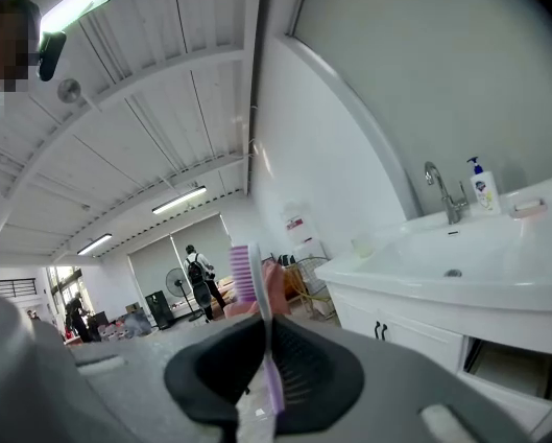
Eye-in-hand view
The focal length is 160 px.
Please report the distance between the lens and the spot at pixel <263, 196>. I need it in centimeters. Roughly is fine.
342cm
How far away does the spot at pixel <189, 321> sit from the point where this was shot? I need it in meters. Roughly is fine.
3.25m
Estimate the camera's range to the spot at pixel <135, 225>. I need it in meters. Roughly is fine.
3.36m
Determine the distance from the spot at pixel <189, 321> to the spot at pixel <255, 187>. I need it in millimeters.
3815mm
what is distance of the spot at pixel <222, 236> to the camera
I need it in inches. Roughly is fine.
174in
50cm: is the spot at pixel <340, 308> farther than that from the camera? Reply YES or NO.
YES
